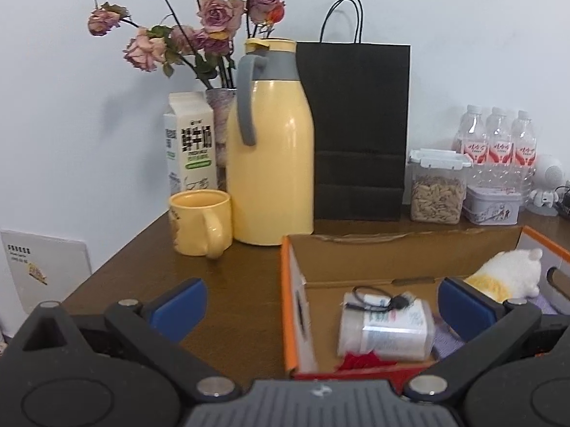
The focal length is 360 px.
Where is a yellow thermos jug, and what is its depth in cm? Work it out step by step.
Pixel: (270, 132)
Edges: (270, 39), (270, 245)
Span in pixels = 245 - 39 = 206 px
True span ≈ 31.1 cm
Depth = focal length * true span / span in pixels = 360 * 31.1 / 206 = 54.3 cm
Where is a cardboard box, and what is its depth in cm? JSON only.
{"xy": [321, 268], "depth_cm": 42.9}
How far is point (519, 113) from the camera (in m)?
0.713
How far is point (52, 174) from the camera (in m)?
0.810
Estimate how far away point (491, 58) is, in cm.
70.0
